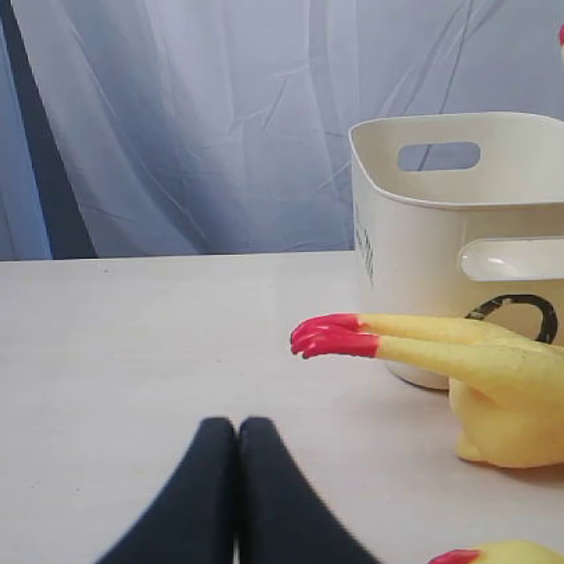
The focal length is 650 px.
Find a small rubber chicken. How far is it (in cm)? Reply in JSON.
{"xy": [535, 404], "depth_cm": 35.3}
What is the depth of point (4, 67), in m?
0.962
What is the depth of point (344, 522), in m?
0.370
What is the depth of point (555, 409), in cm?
35.3
